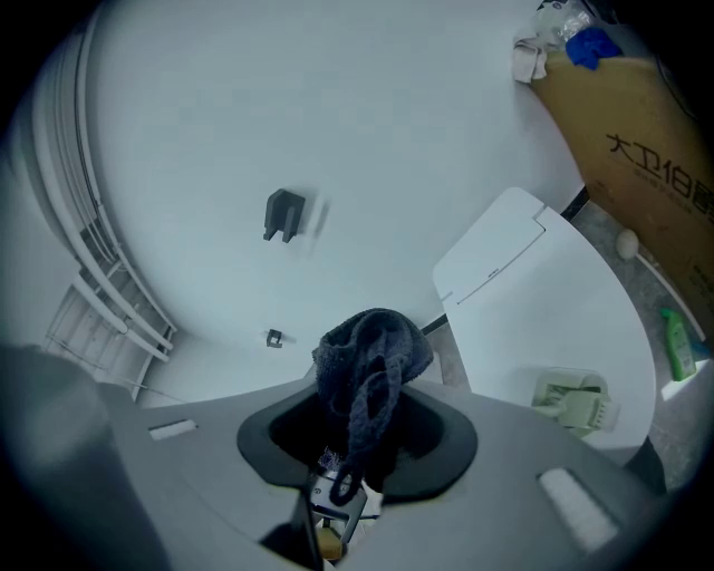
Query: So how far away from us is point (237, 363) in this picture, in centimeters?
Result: The depth is 185 centimeters.
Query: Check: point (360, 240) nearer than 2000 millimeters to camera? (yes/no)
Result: yes
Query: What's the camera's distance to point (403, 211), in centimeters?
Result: It's 55 centimeters away.
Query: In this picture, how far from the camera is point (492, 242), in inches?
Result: About 15 inches.
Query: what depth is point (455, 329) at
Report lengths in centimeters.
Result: Around 44 centimeters.
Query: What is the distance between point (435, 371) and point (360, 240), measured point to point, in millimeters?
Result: Straight line: 902 millimeters.
